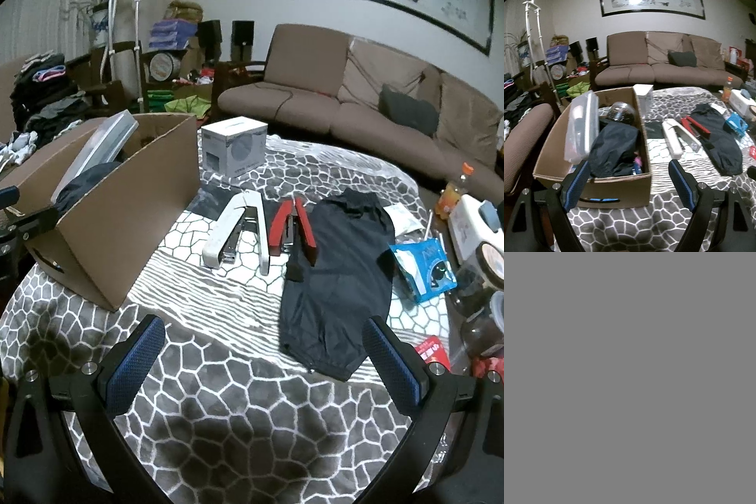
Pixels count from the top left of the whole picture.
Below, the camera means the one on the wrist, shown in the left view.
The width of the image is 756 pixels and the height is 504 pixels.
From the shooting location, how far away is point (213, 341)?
0.259m

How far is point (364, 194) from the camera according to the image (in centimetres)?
41.3

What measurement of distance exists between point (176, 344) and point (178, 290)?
75 millimetres

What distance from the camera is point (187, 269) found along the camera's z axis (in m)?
0.324

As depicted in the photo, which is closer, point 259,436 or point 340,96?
point 259,436

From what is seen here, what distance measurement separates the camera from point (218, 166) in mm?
456

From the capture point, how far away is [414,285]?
28.9 centimetres

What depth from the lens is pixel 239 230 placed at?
13.69 inches

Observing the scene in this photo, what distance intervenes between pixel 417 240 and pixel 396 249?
10.8 cm

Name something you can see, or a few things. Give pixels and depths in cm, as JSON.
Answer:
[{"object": "dark garment", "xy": [336, 279], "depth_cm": 31.4}, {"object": "small grey box", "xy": [233, 149], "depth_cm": 42.8}, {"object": "blue packet", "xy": [423, 267], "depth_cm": 31.1}]

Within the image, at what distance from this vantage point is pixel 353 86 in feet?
3.659

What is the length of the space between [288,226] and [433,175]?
1.014 m

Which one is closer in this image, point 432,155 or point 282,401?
point 282,401

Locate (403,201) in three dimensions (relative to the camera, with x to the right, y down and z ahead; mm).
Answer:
(362, -122, 481)

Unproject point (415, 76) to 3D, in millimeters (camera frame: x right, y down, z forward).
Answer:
(995, -1092, 910)

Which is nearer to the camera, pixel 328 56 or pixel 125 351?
pixel 125 351

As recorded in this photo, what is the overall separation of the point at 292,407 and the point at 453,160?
131.8 cm

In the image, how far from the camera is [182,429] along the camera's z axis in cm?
18.8
